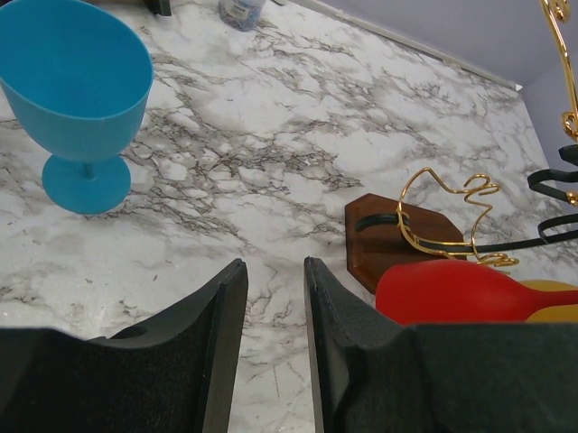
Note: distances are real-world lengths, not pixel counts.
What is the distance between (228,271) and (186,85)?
36.9 cm

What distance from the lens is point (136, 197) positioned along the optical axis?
1.163ft

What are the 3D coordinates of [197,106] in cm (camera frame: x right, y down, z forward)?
(-11.4, -13.7, 42.3)

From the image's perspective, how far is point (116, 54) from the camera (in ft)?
0.77

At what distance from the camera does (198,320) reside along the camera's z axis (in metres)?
0.08

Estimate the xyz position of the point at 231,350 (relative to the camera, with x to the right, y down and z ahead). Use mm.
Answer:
(-19, 40, 109)

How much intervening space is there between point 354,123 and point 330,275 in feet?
1.52

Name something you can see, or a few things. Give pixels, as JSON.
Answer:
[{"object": "red wine glass", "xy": [456, 293]}, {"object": "blue wine glass", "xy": [77, 82]}]

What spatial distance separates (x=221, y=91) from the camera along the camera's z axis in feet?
1.47

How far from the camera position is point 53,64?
237 mm

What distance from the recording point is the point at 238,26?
49.4 cm

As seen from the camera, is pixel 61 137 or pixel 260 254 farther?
pixel 260 254

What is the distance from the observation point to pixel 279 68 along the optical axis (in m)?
0.51

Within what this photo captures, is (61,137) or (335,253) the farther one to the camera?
(335,253)

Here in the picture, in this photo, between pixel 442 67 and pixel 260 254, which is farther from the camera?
pixel 442 67

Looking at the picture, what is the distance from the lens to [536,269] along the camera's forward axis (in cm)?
63.0

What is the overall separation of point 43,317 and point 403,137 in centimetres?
53.6

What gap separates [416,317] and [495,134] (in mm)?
616
